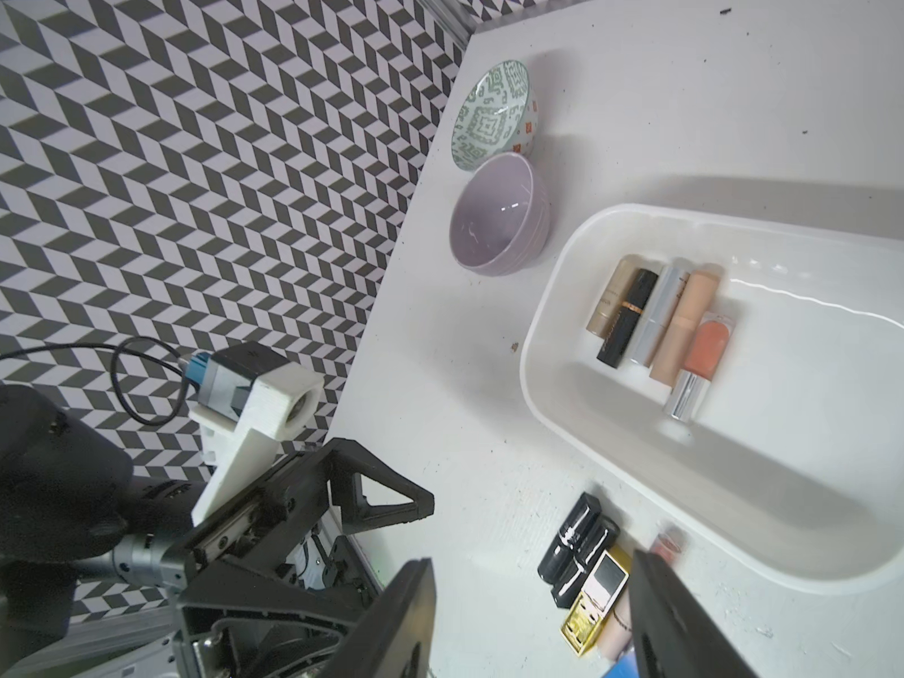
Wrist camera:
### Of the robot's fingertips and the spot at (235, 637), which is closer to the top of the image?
the robot's fingertips

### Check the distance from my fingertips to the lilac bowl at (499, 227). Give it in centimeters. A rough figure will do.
38

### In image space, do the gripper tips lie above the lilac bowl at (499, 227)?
no

